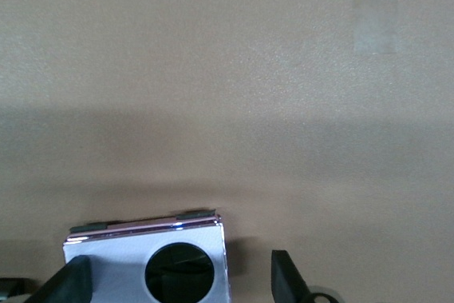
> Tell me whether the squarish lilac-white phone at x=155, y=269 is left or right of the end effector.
Left
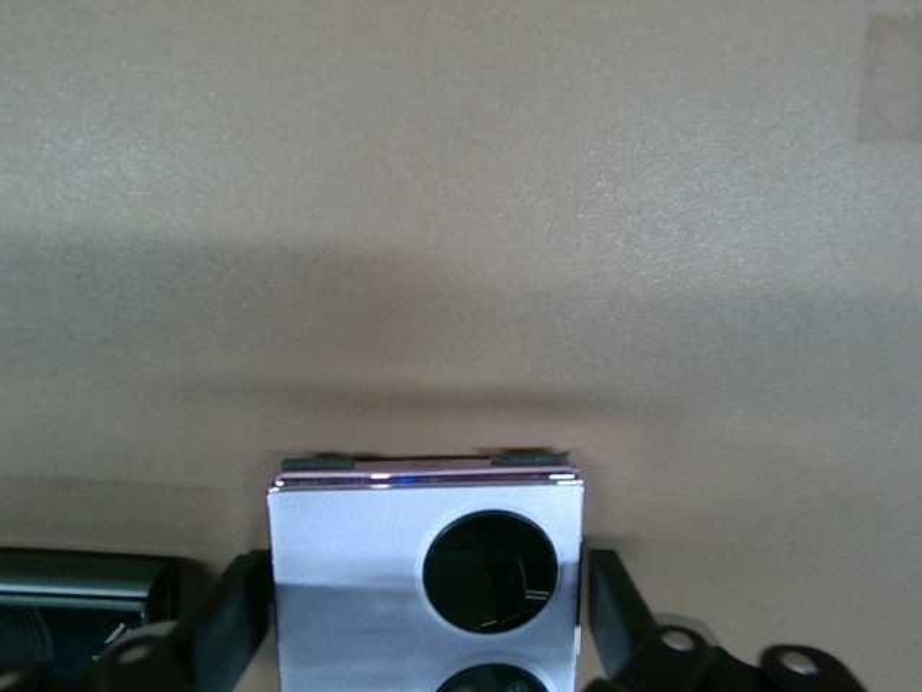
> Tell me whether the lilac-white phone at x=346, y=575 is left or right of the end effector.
Left
